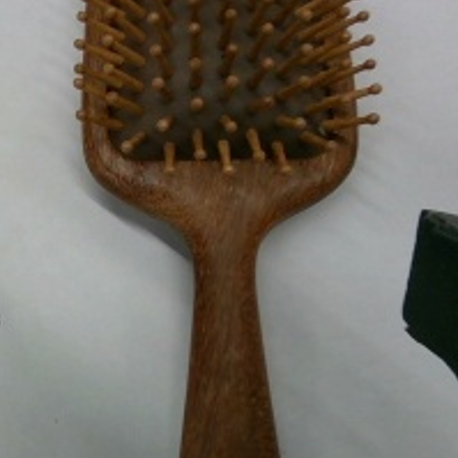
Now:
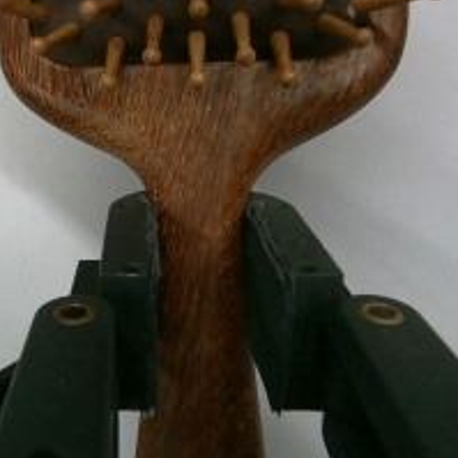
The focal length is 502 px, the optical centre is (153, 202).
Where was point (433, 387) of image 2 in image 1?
on the gripper
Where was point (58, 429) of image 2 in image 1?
on the gripper
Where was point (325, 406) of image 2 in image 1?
on the gripper
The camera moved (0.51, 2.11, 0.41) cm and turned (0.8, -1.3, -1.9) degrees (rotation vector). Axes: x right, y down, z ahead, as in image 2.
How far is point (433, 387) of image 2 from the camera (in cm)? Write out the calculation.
Match in image 1: it moves with the camera, so can't triangulate
Estimated depth ≈ 5.4 cm
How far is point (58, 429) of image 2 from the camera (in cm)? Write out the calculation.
Match in image 1: it moves with the camera, so can't triangulate
Estimated depth ≈ 4.9 cm
